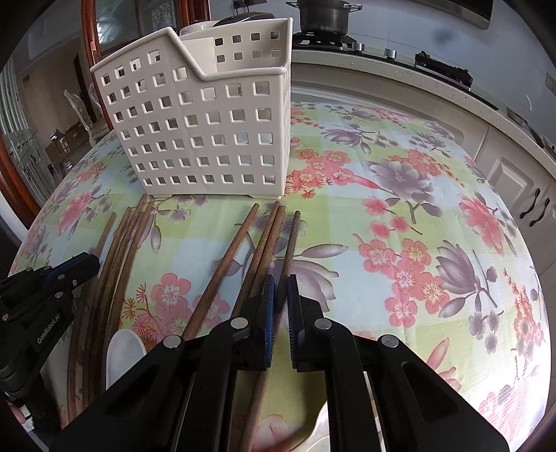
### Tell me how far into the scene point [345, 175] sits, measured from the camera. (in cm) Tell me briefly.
Measured from the camera, point [345, 175] is 20.2 centimeters away.

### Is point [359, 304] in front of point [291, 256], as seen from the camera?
Yes

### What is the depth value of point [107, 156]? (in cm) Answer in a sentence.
From the viewpoint of this photo, point [107, 156] is 28.5 centimeters away.

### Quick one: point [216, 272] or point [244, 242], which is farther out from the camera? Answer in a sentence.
Ranking point [244, 242] and point [216, 272] by depth, the farther comes out as point [244, 242].

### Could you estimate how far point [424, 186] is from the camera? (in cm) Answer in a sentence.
The distance between the camera and point [424, 186] comes out to 19.3 centimeters.

